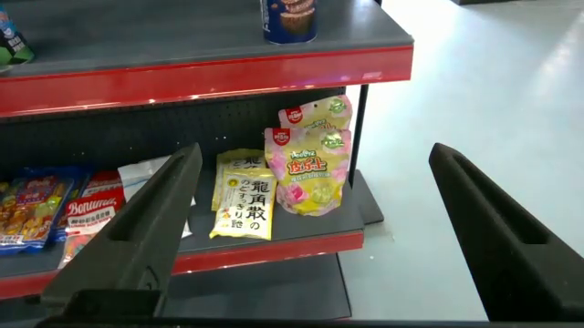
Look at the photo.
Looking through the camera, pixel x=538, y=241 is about 82 mm away.
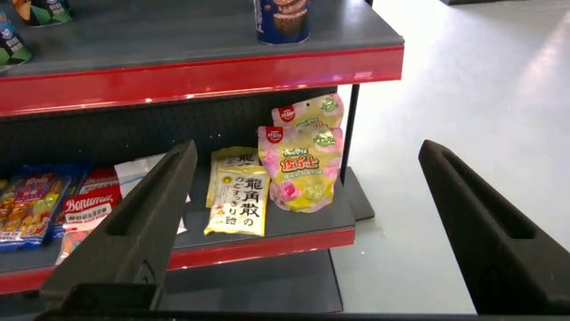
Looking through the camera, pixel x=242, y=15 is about 434 mm away.
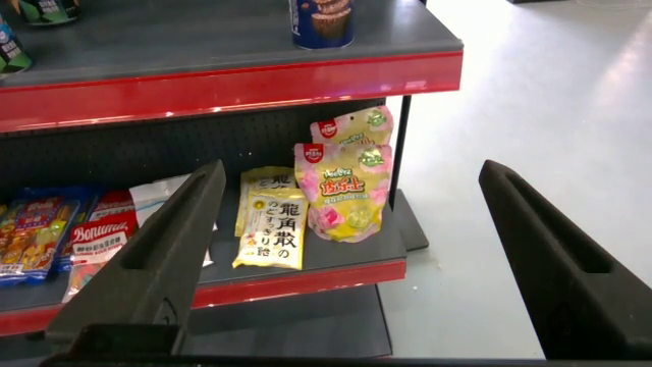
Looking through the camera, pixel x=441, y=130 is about 1710 mm away.
